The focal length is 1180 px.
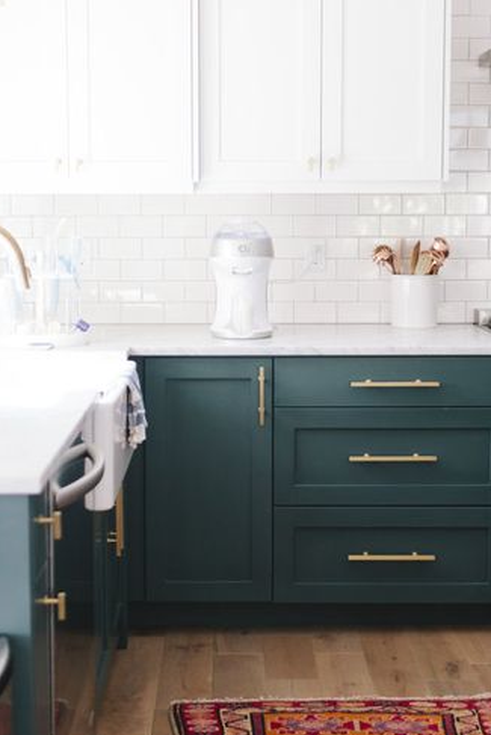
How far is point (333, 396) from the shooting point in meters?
3.75

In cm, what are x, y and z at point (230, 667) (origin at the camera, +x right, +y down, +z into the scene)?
(-5, 90, 359)

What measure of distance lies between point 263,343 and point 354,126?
81 centimetres

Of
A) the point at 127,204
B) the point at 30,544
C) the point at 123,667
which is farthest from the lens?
the point at 127,204

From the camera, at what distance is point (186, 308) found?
433cm

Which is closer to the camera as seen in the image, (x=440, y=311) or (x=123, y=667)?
(x=123, y=667)

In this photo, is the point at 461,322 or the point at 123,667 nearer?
the point at 123,667

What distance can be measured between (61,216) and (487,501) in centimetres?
182

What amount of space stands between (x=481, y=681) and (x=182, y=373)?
129cm

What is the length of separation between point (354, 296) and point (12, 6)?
5.18ft

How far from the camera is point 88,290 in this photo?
4.32 m

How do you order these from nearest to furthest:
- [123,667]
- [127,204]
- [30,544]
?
[30,544]
[123,667]
[127,204]

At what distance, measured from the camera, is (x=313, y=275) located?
4329 millimetres

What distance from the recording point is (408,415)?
12.3 feet

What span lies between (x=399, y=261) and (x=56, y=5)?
60.3 inches

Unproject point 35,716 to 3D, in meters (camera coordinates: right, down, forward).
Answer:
(-0.35, 0.58, 2.00)

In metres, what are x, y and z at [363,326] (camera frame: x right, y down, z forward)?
(0.43, -0.15, 4.27)

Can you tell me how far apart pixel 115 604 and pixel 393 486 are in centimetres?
96

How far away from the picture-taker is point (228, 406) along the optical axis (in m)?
3.76

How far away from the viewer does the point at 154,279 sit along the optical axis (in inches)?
170

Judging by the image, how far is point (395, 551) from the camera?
3834mm

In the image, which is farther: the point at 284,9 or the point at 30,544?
the point at 284,9

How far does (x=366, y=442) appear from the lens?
12.4 feet
